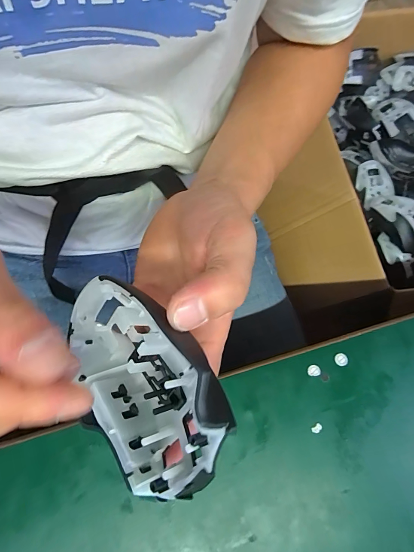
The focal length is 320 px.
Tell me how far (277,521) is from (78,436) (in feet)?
0.527

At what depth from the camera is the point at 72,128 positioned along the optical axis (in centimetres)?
25.4

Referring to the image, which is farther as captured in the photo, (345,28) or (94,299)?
(345,28)

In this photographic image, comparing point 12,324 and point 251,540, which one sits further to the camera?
point 251,540

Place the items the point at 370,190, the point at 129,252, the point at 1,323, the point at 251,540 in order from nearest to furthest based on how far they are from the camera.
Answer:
the point at 1,323 < the point at 251,540 < the point at 129,252 < the point at 370,190

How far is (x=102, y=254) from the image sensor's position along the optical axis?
0.341 metres

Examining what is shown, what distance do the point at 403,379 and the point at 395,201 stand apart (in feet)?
1.143

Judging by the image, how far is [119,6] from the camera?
0.624 ft

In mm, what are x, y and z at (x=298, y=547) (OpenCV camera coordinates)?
(65, 193, 224)

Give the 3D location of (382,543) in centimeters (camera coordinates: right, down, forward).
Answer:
(12.6, 19.2, 22.6)

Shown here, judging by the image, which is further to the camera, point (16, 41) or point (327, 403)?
point (327, 403)

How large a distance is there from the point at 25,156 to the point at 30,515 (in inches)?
10.49

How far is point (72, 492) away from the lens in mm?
231

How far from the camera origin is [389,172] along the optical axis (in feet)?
1.757

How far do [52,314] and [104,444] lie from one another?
188 millimetres

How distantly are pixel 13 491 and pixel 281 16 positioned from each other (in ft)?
1.373

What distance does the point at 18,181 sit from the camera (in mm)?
257

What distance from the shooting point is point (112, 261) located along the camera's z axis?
348 millimetres

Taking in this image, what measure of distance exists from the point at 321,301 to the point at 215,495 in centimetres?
33.7

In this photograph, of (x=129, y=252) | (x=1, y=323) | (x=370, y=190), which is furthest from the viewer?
(x=370, y=190)

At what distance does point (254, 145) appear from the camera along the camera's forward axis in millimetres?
251

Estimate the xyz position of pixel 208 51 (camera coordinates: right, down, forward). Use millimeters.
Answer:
(1, -153, 214)

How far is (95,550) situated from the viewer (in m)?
0.220
